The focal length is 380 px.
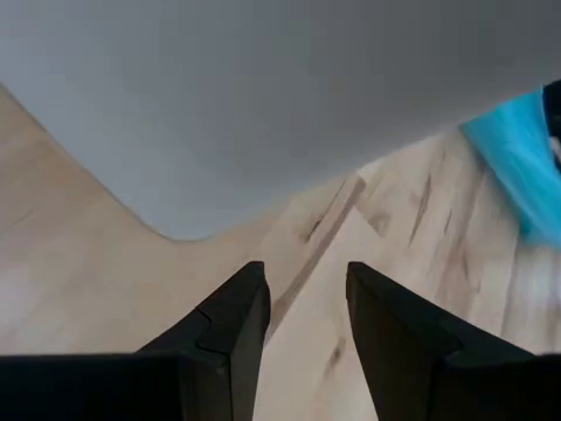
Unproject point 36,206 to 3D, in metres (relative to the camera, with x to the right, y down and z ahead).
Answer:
(-0.120, -0.002, 0.183)

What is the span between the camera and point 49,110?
0.199 m

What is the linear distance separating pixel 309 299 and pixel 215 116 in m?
0.156

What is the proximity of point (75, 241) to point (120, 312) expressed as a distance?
43mm

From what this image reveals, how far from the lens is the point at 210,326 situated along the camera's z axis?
0.218 ft

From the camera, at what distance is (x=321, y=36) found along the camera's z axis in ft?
0.383

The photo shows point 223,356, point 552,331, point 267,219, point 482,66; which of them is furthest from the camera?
point 552,331

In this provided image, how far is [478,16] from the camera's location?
0.098 m

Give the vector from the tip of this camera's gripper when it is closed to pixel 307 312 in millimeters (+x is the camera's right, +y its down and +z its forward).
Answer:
(10, 50, 152)

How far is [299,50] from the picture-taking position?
0.402 feet

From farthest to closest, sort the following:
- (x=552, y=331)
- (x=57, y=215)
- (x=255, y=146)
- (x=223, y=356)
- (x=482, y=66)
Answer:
(x=552, y=331)
(x=57, y=215)
(x=255, y=146)
(x=482, y=66)
(x=223, y=356)

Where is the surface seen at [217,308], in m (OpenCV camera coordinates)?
(-0.012, 0.019, 0.074)

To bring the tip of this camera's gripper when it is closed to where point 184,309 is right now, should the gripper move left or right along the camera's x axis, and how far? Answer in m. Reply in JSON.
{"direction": "left", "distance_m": 0.062}

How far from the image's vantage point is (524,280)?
1.528ft

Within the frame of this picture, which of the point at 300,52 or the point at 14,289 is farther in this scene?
the point at 14,289

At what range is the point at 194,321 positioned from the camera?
69 mm

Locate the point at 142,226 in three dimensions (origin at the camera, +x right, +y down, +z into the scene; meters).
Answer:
(-0.078, 0.009, 0.210)

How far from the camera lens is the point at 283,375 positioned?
235 mm

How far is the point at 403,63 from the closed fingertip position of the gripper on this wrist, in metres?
0.070

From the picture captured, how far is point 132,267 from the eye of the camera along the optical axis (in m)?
0.201

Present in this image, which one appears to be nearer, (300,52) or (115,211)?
(300,52)

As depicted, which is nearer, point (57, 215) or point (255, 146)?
point (255, 146)

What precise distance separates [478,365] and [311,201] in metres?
0.244

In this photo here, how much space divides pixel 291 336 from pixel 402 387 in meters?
0.183

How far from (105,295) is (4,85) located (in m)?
0.119

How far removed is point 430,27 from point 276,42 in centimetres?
4.7

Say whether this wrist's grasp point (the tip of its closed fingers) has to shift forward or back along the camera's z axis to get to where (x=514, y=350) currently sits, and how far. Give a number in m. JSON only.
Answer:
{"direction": "back", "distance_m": 0.049}
